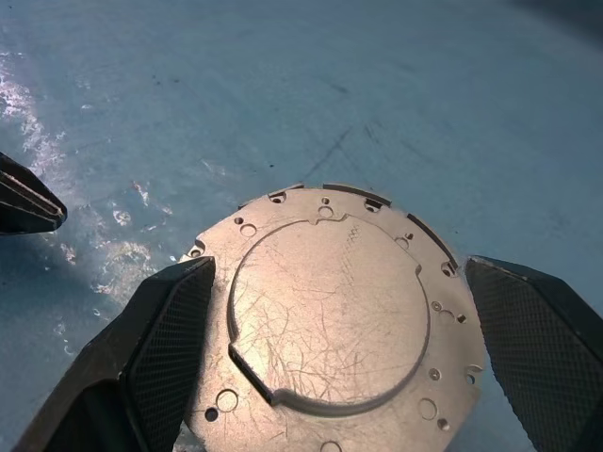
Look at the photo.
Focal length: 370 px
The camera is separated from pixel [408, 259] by 10.5 centimeters.
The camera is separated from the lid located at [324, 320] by 9.4 centimeters.
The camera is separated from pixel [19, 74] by 23.2 centimeters.
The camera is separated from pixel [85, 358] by 6.2 centimeters.
